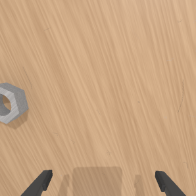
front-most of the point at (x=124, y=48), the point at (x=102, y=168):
The point at (x=124, y=48)
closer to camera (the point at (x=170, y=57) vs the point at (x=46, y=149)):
The point at (x=170, y=57)
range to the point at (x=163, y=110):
157 millimeters
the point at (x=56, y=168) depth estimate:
187 millimeters
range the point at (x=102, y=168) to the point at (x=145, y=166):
44 millimeters
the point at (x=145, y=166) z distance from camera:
170 millimeters
